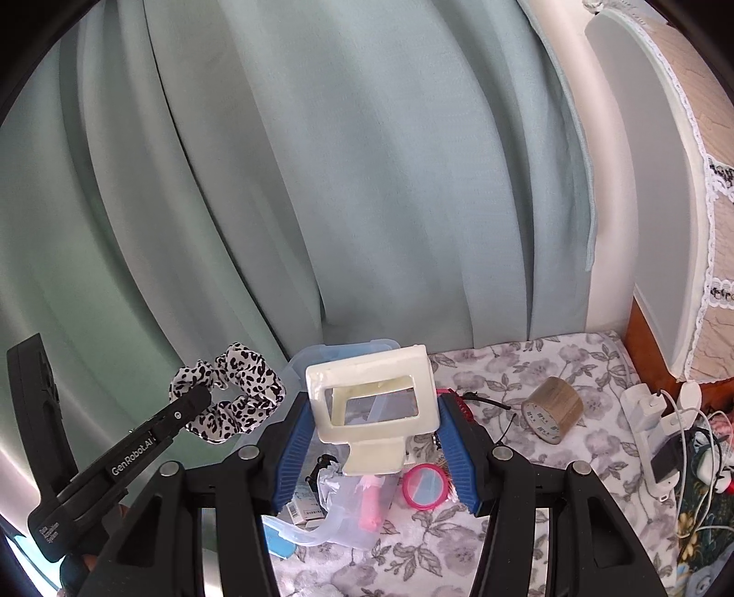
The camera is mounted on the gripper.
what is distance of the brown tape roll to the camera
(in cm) 29.3 cm
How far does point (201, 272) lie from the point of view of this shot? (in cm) 37.3 cm
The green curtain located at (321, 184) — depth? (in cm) 35.3 cm
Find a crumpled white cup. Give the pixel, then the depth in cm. Can't see any crumpled white cup
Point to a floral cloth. (528, 368)
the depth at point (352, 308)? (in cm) 51.1 cm
